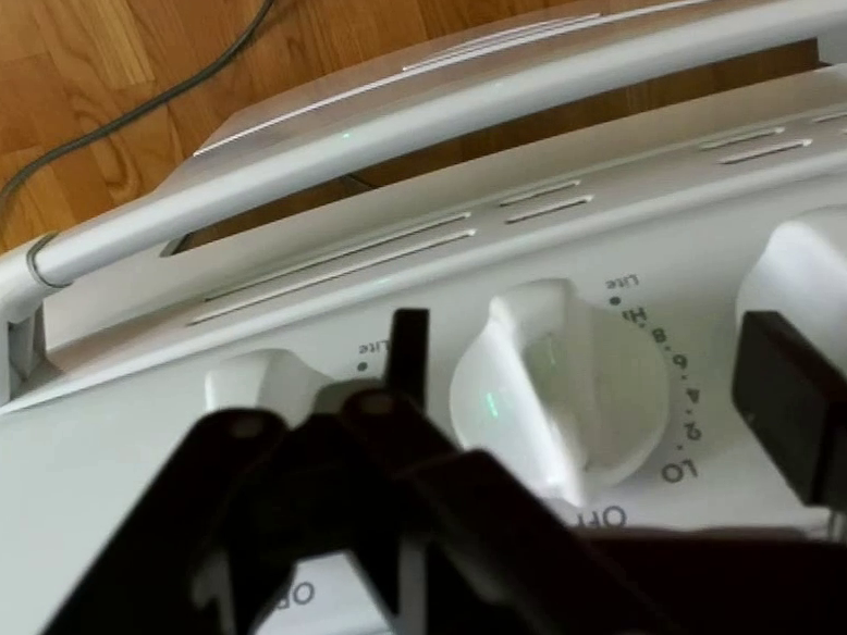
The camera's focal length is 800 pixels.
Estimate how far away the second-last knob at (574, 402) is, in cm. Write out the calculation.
Physical span ~ 4.6 cm
Endpoints: (476, 337), (650, 452)
Span in pixels = sqrt((650 - 476)**2 + (452 - 337)**2) = 209 px
Distance from the camera = focal length * physical span / span in pixels = 800 * 4.6 / 209 = 17.6 cm
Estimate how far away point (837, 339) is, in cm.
17.2
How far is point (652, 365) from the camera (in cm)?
18.7
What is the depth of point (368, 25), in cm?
100.7
